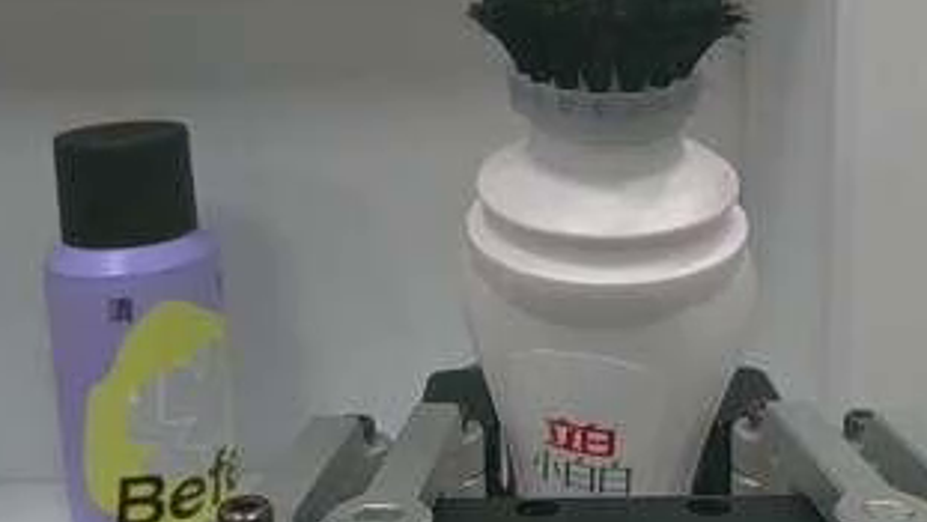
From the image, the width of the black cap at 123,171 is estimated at 3.3 cm.
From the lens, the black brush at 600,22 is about 15.8 cm away.
